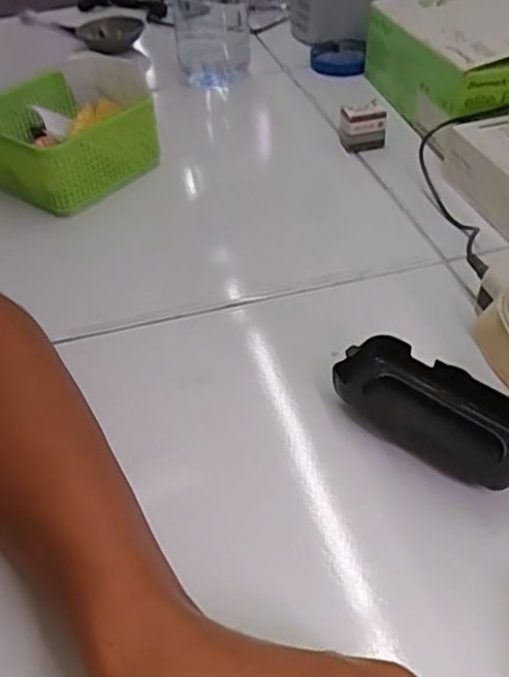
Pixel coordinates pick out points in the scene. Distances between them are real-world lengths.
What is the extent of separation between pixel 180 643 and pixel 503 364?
0.499 ft

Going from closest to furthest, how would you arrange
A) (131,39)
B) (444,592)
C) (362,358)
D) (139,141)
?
(444,592)
(362,358)
(139,141)
(131,39)

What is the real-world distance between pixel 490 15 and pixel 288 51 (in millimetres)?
412

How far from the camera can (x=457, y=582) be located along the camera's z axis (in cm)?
33.0

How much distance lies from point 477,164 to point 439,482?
0.987ft

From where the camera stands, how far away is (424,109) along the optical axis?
1.953 ft

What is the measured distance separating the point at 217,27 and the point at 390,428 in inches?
22.10

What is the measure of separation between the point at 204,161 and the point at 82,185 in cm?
25.7

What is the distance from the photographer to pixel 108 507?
26.8cm

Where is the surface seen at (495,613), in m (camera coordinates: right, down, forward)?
(0.117, 0.134, 0.305)

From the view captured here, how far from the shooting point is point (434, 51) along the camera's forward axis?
1.864 feet

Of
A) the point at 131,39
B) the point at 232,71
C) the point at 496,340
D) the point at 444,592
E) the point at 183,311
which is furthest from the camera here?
the point at 131,39

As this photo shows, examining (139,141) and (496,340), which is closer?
(496,340)

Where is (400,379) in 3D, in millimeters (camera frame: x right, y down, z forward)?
(88, 25, 378)

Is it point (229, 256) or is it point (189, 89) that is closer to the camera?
point (189, 89)

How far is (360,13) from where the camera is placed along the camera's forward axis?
0.792 m

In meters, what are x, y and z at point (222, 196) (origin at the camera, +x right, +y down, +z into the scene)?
(-0.044, -0.192, 0.848)

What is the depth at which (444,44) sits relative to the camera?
0.567 m

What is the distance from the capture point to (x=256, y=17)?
0.910 m

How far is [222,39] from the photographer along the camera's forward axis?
2.345ft

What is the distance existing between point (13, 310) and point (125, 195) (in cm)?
26.4

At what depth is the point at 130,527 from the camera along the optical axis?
0.263 m

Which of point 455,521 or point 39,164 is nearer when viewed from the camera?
point 455,521
